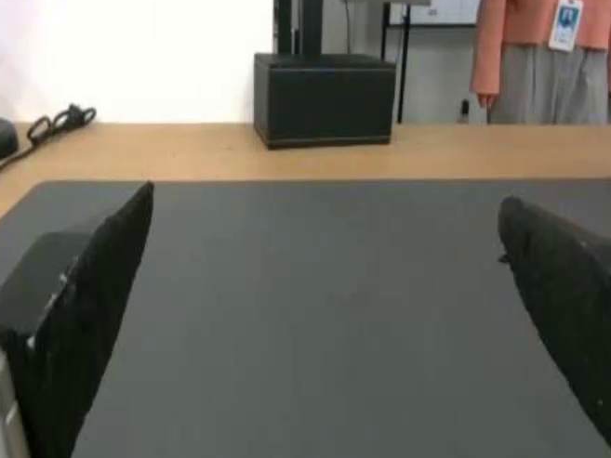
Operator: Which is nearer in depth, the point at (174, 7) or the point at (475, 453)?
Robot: the point at (475, 453)
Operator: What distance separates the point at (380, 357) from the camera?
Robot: 311mm
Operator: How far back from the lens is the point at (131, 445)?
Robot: 243mm
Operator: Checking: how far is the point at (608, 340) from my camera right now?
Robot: 93mm
